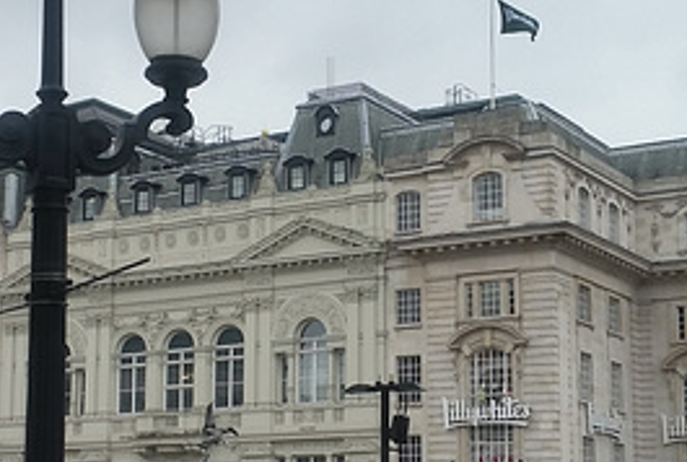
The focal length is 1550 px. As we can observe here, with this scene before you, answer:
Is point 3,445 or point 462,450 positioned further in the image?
point 3,445

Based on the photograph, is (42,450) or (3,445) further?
(3,445)

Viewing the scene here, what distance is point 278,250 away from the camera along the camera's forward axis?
63.6 meters

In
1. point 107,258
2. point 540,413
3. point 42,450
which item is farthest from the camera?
point 107,258

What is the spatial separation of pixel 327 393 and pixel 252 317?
4917 millimetres

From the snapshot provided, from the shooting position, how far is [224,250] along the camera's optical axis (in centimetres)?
6535

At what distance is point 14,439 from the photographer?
70.0 metres

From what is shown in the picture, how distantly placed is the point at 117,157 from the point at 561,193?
158 ft

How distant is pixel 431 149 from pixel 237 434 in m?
14.0

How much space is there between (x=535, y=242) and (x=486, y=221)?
233cm

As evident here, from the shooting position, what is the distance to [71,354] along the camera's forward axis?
2692 inches

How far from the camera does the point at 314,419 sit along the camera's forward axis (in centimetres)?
6123

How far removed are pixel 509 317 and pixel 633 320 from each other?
782 cm

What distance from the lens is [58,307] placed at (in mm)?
10349

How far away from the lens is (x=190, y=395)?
65.4 meters

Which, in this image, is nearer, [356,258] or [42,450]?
[42,450]

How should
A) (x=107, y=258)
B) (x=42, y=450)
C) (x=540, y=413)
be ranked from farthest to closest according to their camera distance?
1. (x=107, y=258)
2. (x=540, y=413)
3. (x=42, y=450)

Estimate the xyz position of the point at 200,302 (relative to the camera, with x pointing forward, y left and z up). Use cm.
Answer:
(6564, 604, -302)

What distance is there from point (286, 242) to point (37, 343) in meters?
53.2

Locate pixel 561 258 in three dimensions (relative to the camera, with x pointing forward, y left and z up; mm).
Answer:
(57939, -8119, -1021)

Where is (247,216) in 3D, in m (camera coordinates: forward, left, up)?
(64.97, 4.02, 0.59)

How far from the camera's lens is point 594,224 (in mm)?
60686

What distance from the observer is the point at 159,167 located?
7265 cm
